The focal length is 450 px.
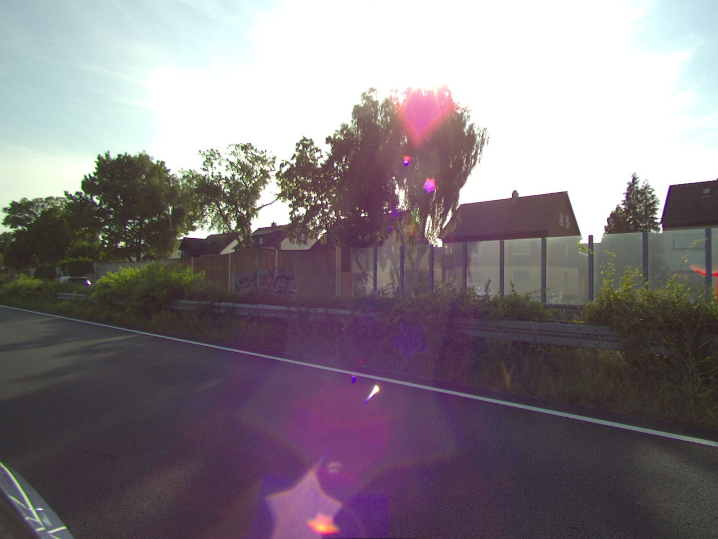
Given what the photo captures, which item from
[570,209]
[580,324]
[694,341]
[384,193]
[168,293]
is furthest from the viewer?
[570,209]

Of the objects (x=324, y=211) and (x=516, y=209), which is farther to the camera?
(x=516, y=209)

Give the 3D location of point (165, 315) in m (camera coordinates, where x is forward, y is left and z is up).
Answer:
(13.67, 5.79, -1.34)

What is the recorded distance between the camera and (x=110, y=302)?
18030 millimetres

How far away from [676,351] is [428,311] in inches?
141

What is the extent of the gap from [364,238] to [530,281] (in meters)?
17.5

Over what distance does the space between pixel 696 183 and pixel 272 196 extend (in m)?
37.1

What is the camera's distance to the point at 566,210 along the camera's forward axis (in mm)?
43294

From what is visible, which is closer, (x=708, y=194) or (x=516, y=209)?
(x=708, y=194)

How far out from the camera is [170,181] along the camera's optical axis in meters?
57.0

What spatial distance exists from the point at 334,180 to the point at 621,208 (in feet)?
70.6

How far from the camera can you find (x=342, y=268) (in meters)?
27.2

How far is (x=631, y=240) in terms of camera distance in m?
31.4

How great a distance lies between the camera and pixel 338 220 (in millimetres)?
31420

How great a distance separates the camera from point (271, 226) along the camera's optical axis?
73144 mm

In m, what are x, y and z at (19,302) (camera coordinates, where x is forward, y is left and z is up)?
(25.04, 18.38, -1.77)

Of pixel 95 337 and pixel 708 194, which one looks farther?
pixel 708 194

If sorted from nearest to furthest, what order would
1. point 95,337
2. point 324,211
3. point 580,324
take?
point 580,324
point 95,337
point 324,211

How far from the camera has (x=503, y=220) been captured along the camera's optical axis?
4357cm

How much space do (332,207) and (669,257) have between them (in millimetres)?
26067

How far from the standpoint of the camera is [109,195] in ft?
181

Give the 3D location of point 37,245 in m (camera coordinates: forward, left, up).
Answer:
(78.94, 55.02, 3.90)

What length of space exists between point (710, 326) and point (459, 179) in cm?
2365
